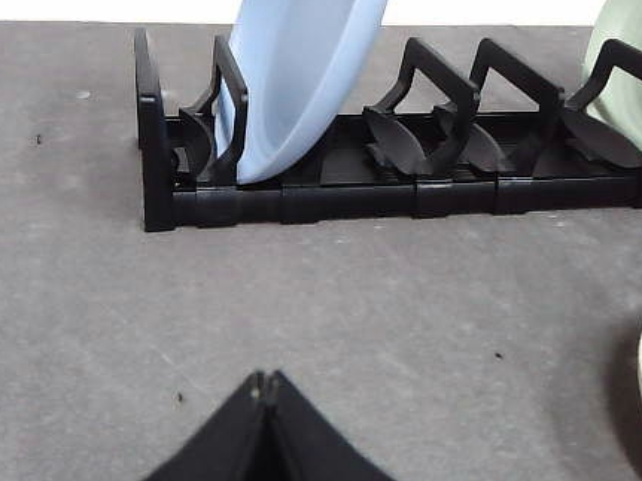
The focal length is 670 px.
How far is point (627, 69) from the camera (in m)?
0.47
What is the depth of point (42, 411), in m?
0.27
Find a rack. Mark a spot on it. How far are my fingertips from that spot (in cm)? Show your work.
Where the fingertips would meet: at (271, 419), depth: about 12.3 cm
Rack: at (455, 158), depth: about 40.8 cm
Forward = object depth - fingertip depth = 40.8 - 12.3 = 28.5 cm
Right of the fingertips: about 11.3 cm
Down from the fingertips: about -8.9 cm
Straight-line distance = sqrt(forward^2 + right^2 + down^2) = sqrt(28.5^2 + 11.3^2 + (-8.9)^2) = 31.9 cm
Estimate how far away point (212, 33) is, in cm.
69.2
